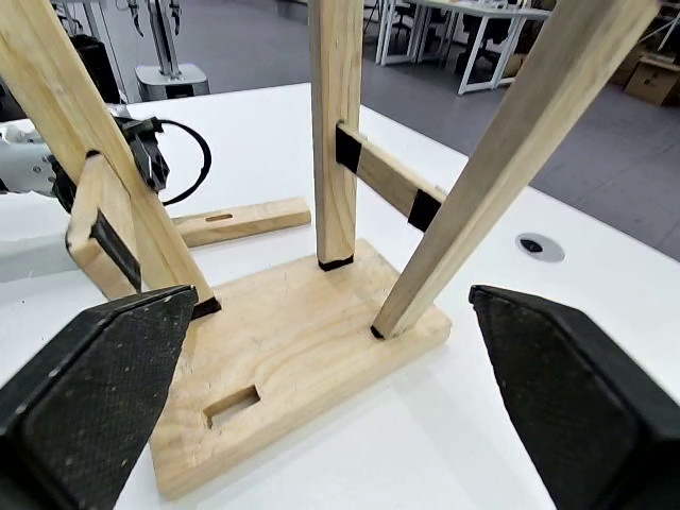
Pixel [189, 224] appears at a camera distance of 36.9 centimetres.
Pixel [210, 481] and pixel [123, 396] differ in depth, and the closer of them is pixel [123, 396].
Pixel [464, 491] lies at roughly 21.2 centimetres from the camera.
From the lens, pixel [610, 237] is about 41.8 centimetres away.
A straight line from pixel [464, 491] to pixel [189, 224] would be 35.8 centimetres long.
